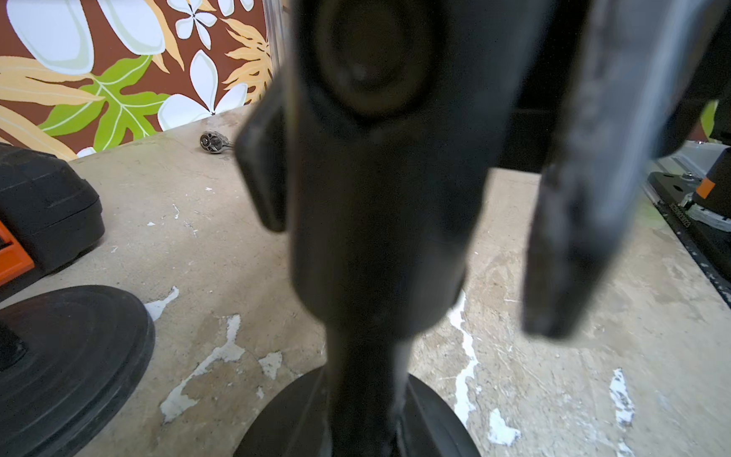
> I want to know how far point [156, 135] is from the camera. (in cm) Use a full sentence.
From where the picture was taken, point [156, 135] is about 46.2 cm away.
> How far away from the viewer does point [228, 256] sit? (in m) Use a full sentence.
In camera coordinates, point [228, 256] has a depth of 0.238 m.
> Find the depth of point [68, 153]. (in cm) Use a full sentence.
Relative to the camera, point [68, 153] sits at a depth of 40.9 cm.
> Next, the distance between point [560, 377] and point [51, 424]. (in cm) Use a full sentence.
The actual distance between point [560, 377] and point [51, 424] is close to 25.7 cm.
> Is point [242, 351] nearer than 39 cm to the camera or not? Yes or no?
yes
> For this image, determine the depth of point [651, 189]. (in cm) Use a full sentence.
From the viewpoint of this photo, point [651, 189] is 34.9 cm away.
